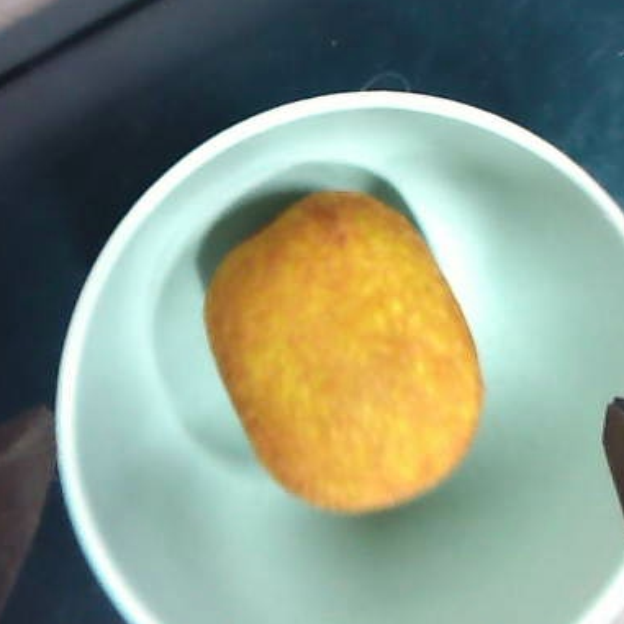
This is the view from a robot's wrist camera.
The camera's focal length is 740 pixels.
In the image, the sideways direction away from the bowl seen at 198,547 for the gripper is right.
For the orange fruit to get to the bowl seen at 198,547, it must be dragged across the image to the left.
Vertical direction of the orange fruit from the bowl seen at 198,547 in the frame: up
